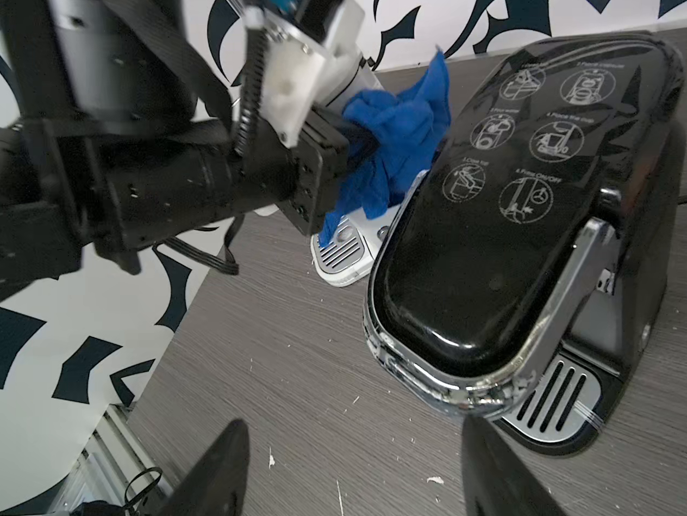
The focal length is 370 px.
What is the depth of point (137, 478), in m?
0.54
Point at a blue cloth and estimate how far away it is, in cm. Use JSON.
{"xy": [407, 120], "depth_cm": 29.2}
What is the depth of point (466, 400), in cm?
14.8
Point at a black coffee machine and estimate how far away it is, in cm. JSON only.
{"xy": [520, 274], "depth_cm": 15.3}
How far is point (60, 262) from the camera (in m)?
0.18
